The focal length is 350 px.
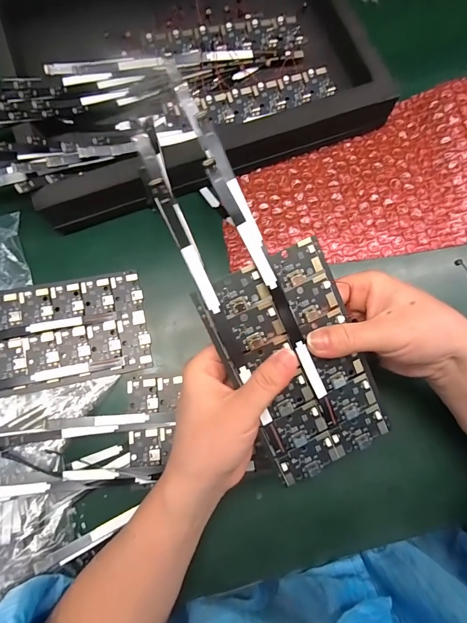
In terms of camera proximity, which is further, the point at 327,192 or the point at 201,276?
the point at 327,192

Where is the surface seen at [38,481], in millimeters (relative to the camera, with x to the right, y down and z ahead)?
(-132, 116, 238)

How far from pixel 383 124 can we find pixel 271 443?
0.281 meters

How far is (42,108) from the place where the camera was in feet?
0.905

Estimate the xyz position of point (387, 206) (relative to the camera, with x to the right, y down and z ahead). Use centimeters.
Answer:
(12.9, -8.7, 28.6)

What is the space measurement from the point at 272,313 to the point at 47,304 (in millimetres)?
181

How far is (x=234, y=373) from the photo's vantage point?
7.72 inches

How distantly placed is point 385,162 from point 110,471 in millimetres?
326

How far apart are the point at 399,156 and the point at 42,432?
35.5 cm

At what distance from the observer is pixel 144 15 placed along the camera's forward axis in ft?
1.484

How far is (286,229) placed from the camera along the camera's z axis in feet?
0.931

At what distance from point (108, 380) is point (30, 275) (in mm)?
103

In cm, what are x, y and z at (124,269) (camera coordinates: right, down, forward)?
(-8.7, -3.3, 28.1)

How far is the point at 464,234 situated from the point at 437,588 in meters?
0.247

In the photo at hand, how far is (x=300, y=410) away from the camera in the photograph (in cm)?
20.6

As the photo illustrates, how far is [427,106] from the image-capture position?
29.9 cm

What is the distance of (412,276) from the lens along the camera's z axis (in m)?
0.280

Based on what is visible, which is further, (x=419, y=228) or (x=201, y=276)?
(x=419, y=228)

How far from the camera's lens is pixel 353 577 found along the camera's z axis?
0.221 m

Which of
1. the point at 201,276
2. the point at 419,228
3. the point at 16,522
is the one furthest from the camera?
the point at 419,228

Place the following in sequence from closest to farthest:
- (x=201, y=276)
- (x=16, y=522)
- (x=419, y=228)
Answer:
(x=201, y=276), (x=16, y=522), (x=419, y=228)

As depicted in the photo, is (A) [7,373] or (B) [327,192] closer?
(A) [7,373]

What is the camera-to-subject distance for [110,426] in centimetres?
24.9
